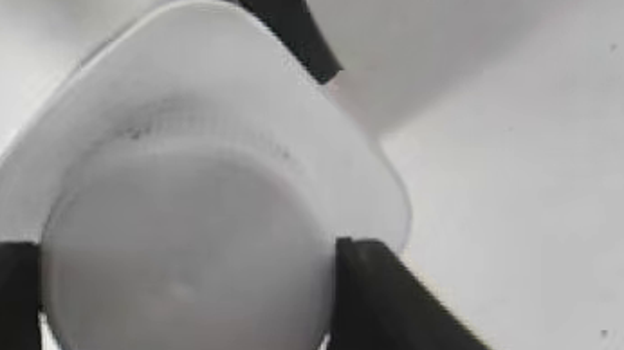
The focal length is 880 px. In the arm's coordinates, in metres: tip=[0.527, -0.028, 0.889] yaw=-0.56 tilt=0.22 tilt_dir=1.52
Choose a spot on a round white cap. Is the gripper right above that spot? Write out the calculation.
Round white cap: pixel (181, 280)
Going straight down, the gripper lands at: (190, 309)
Gap right in the picture: about -0.001 m
Gap up in the picture: about 0.005 m
Picture right, in the arm's axes = (cos(yaw), sin(yaw)) = (cos(-0.56), sin(-0.56)) = (0.847, -0.531)
Picture up, in the arm's axes = (-sin(yaw), cos(yaw)) = (0.531, 0.847)
Move = gap right * picture right + gap up * picture up = -0.001 * (0.847, -0.531) + 0.005 * (0.531, 0.847) = (0.002, 0.005) m
Target = tip + move = (0.527, -0.028) + (0.002, 0.005) = (0.529, -0.023) m
Length of the move = sqrt(0.002^2 + 0.005^2) = 0.005 m
Lined up (within 0.02 m)? 0.005 < 0.02, so yes
